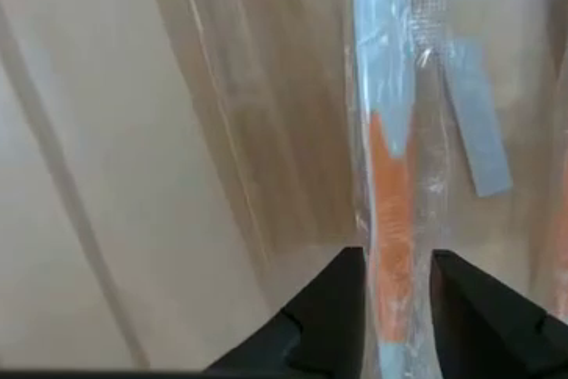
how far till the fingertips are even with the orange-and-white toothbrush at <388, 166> About 0.7 in, forward only.
